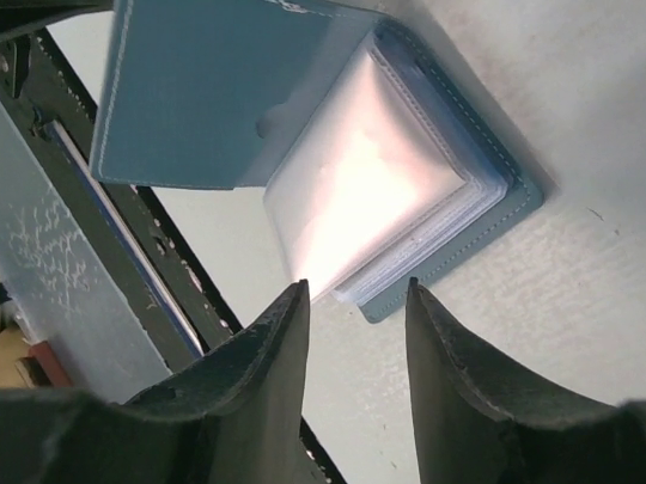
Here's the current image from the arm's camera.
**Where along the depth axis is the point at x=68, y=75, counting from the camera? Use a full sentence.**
Measured from the camera, the point at x=68, y=75 is 36.6 centimeters away.

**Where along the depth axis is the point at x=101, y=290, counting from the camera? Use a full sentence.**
Measured from the camera, the point at x=101, y=290 is 47.4 centimeters away.

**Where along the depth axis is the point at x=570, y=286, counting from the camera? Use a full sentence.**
Measured from the camera, the point at x=570, y=286 is 16.4 centimeters away.

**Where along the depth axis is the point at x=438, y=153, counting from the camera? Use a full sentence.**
Measured from the camera, the point at x=438, y=153 is 15.8 centimeters away.

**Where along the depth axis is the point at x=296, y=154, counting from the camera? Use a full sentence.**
Measured from the camera, the point at x=296, y=154 is 20.5 centimeters away.

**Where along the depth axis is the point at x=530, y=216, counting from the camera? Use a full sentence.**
Measured from the camera, the point at x=530, y=216 is 16.5 centimeters away.

